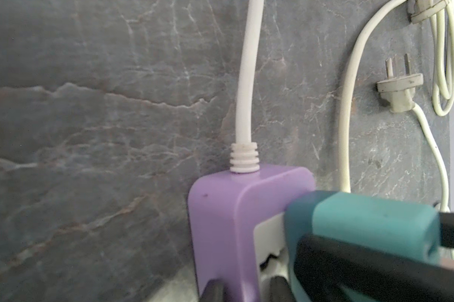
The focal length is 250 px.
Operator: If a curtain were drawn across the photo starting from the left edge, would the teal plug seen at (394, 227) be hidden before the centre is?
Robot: no
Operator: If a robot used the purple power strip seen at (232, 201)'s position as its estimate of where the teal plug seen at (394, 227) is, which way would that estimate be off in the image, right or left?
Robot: left
